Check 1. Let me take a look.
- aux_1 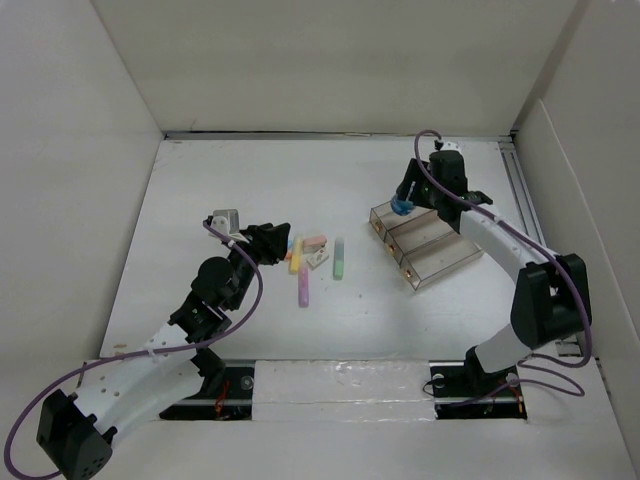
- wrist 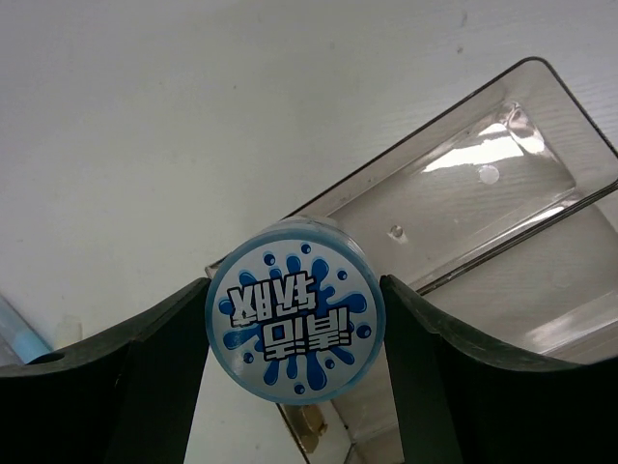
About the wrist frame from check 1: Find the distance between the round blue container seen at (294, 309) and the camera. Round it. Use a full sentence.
In camera coordinates, the round blue container seen at (294, 309) has a depth of 13 centimetres.
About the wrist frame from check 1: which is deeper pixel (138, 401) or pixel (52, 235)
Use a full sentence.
Of pixel (138, 401) and pixel (52, 235), the one farther from the camera is pixel (52, 235).
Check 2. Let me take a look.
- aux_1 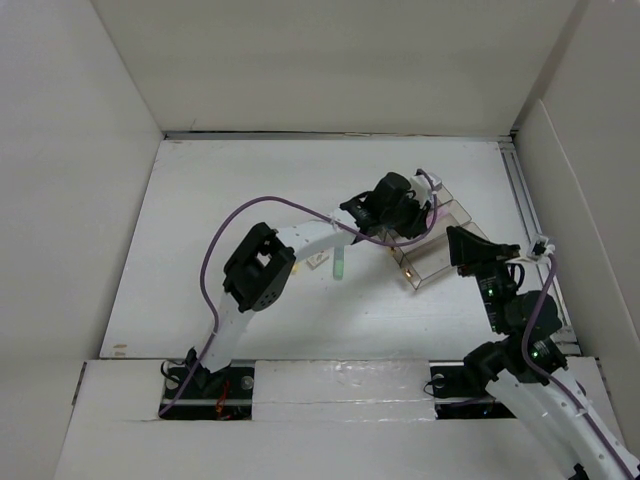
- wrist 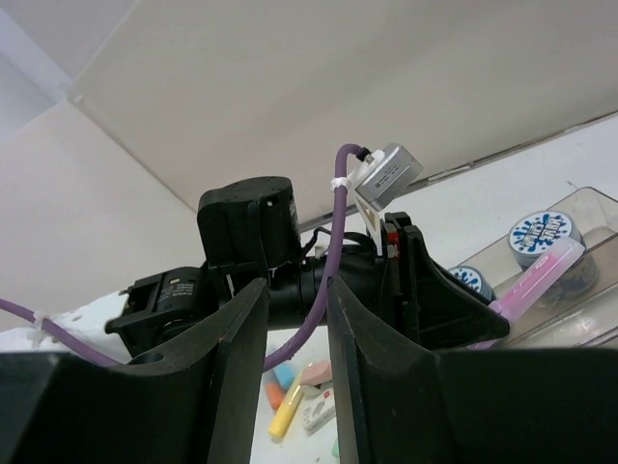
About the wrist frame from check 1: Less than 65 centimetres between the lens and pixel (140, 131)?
yes
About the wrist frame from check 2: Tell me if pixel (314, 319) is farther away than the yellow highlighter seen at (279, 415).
no
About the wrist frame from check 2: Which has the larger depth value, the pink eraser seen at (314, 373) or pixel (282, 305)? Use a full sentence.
Seen from the camera, of the pink eraser seen at (314, 373) and pixel (282, 305) the further one is the pink eraser seen at (314, 373).
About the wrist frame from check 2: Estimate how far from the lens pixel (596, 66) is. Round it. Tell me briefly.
The photo places pixel (596, 66) at a depth of 55 centimetres.
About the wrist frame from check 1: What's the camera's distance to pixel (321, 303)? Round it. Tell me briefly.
The camera sees pixel (321, 303) at a depth of 13 centimetres.
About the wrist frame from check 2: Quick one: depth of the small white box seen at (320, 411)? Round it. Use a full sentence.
From the lens, the small white box seen at (320, 411) is about 48 centimetres away.
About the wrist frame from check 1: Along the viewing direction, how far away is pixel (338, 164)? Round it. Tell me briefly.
Pixel (338, 164) has a depth from the camera of 29 centimetres.
